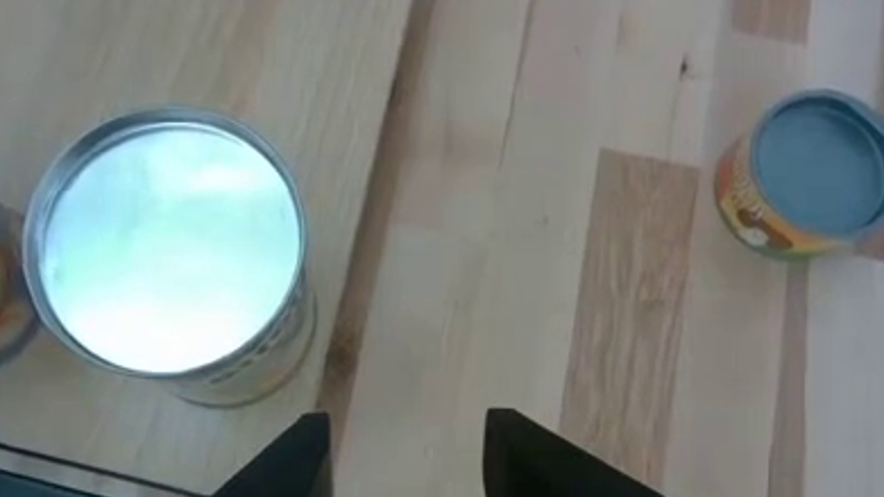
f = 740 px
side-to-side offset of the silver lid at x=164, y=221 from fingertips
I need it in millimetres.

Left by 53 millimeters

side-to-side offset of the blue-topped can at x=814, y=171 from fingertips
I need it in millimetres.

Right by 188 millimeters

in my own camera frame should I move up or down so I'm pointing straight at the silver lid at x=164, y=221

Up

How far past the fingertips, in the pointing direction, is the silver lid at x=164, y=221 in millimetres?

80 millimeters

